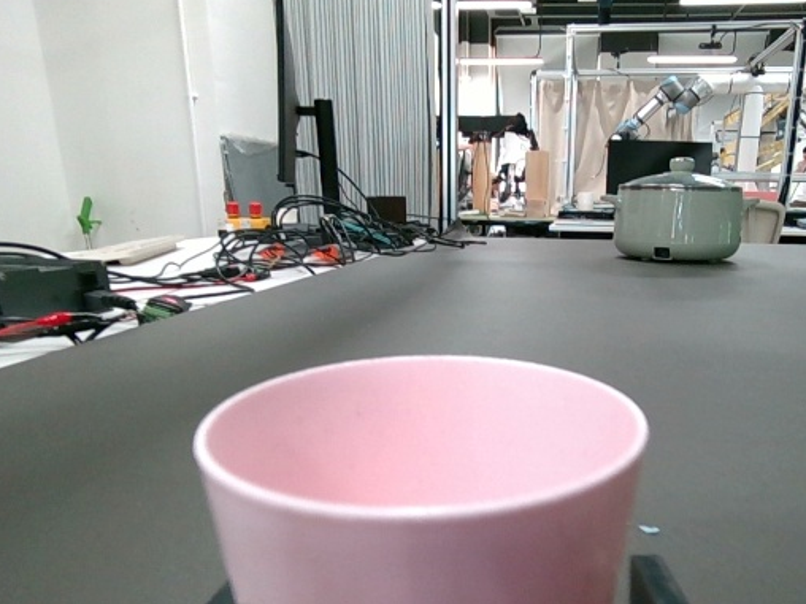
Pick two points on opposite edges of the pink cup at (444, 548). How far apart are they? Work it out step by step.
Actual size ≈ 5.9 cm
Endpoints: (222, 548), (622, 548)
Size in the image = 622 - 222 = 400 px
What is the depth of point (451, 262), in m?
1.128
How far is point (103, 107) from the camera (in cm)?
248.9
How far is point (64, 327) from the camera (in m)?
0.512
